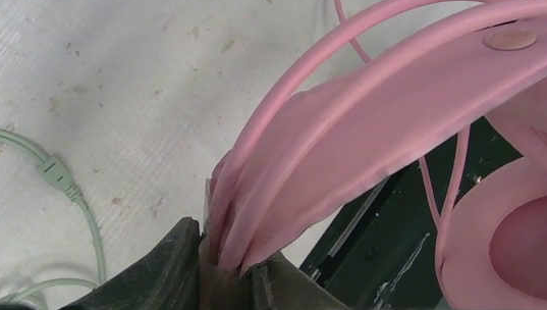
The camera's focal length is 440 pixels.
Q1. I need the actual distance from the spot at x=171, y=33 to the spot at x=376, y=35, not the on-screen one. Give it in centimeters.
A1. 16.5 centimetres.

Q2. From this vantage point, how far off is the spot at x=264, y=126, in centimeters?
A2. 11.7 centimetres.

Q3. Does the spot at x=254, y=197 lie farther from the camera than the spot at x=113, y=13? (Y/N)
A3. N.

Q4. hey which is further back, the spot at x=387, y=194 or the spot at x=171, y=33
A4. The spot at x=387, y=194.

Q5. Between the spot at x=254, y=197 and the spot at x=264, y=126, how far is it, in centimeters?
A5. 2.2 centimetres.

Q6. Tell me how far into the scene the spot at x=30, y=19 sits, measured from the camera. Give it in centimeters.
A6. 23.1 centimetres.

Q7. What's the z-distance of the spot at x=376, y=35 from the camera, in centimeters?
A7. 35.3 centimetres.

